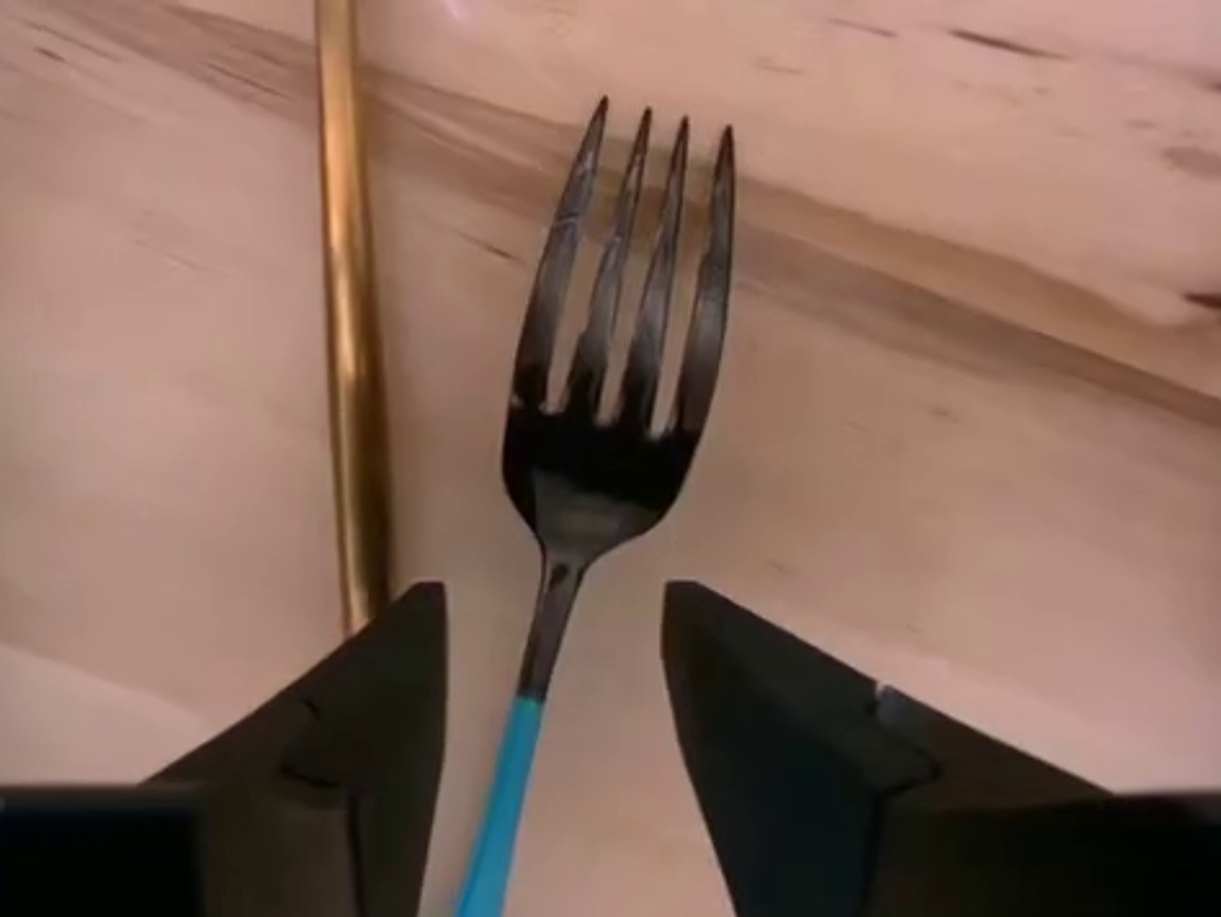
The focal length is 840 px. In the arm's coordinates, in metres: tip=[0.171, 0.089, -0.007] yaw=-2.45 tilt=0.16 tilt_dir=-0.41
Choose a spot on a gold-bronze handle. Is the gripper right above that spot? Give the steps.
Gold-bronze handle: at (354, 310)
Going straight down, the gripper lands at: (570, 599)
Error right in the image ≈ -0.030 m
Error up in the image ≈ 0.038 m
Image right, in the arm's axes = (cos(yaw), sin(yaw)) = (cos(-2.45), sin(-2.45)) = (-0.770, -0.638)
Image up, in the arm's axes = (-sin(yaw), cos(yaw)) = (0.638, -0.770)
Move = error right × image right + error up × image up = -0.030 × (-0.770, -0.638) + 0.038 × (0.638, -0.770) = (0.047, -0.010) m
Target = tip + move = (0.171, 0.089) + (0.047, -0.010) = (0.218, 0.079) m
Distance to move = √(0.047² + (-0.010)²) = 0.048 m
Lined up (within 0.02 m)? 0.048 ≥ 0.02, so no
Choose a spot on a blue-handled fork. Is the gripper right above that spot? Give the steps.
Blue-handled fork: at (578, 490)
Going straight down, the gripper lands at: (570, 599)
Error right in the image ≈ 0.001 m
Error up in the image ≈ 0.015 m
Image right, in the arm's axes = (cos(yaw), sin(yaw)) = (cos(-2.45), sin(-2.45)) = (-0.770, -0.638)
Image up, in the arm's axes = (-sin(yaw), cos(yaw)) = (0.638, -0.770)
Move = error right × image right + error up × image up = 0.001 × (-0.770, -0.638) + 0.015 × (0.638, -0.770) = (0.009, -0.012) m
Target = tip + move = (0.171, 0.089) + (0.009, -0.012) = (0.180, 0.077) m
Distance to move = √(0.009² + (-0.012)²) = 0.015 m
Lined up (within 0.02 m)? 0.015 < 0.02, so yes
